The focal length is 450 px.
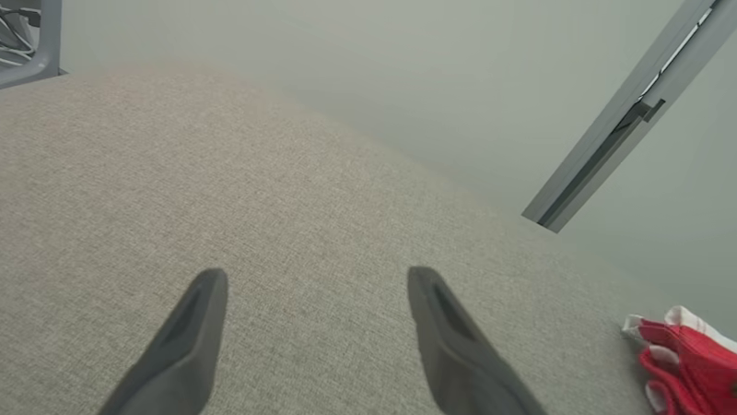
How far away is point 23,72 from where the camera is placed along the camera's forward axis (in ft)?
2.91

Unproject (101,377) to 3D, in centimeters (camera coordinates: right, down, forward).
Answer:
(-10.4, 6.6, 16.1)

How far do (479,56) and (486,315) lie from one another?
0.52 meters

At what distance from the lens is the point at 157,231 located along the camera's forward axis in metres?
0.23

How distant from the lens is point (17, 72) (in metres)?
0.88

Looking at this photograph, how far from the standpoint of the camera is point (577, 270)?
415mm

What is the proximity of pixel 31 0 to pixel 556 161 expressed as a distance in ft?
5.10

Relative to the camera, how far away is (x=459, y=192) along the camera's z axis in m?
0.46

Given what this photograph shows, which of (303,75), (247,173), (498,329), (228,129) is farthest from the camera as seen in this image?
(303,75)

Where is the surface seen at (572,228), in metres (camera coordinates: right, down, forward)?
(0.341, 0.037, 0.791)

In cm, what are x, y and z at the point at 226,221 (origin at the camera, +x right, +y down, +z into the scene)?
(-8.4, 0.9, 26.1)

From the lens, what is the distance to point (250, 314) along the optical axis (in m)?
0.21

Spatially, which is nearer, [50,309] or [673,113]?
[50,309]

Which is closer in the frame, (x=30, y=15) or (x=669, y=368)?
(x=669, y=368)

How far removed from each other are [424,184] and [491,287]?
0.476ft

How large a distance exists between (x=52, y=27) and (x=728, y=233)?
1.27 meters

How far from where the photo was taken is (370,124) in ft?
2.61

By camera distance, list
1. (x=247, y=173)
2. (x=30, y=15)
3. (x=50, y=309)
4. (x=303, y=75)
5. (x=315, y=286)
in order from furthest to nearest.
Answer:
1. (x=30, y=15)
2. (x=303, y=75)
3. (x=247, y=173)
4. (x=315, y=286)
5. (x=50, y=309)

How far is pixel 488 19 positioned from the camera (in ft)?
2.26

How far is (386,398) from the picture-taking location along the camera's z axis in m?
0.20

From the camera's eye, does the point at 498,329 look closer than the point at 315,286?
No

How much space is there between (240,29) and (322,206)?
0.59 m

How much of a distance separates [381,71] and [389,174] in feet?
1.28
